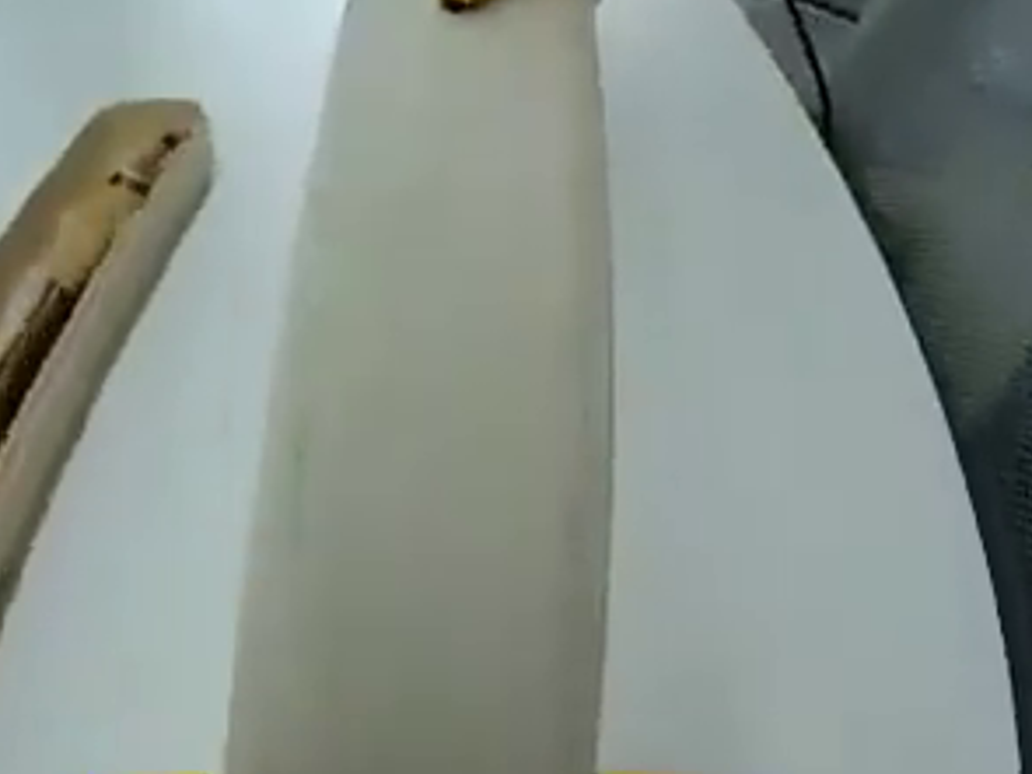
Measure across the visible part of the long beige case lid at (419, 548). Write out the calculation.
True span ≈ 5.3 cm
Edges: (250, 537), (606, 562)
Span in the image = √((606 - 250)² + (562 - 537)²) = 357 px
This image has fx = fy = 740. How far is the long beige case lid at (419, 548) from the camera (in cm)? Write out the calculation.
Depth = focal length × true span / span in the image = 740 × 5.3 / 357 = 11.0 cm
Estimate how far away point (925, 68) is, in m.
0.253
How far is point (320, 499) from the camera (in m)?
0.105
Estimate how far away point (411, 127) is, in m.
0.122
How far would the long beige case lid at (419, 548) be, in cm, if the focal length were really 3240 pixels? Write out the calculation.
Depth = focal length × true span / span in the image = 3240 × 5.3 / 357 = 48.1 cm
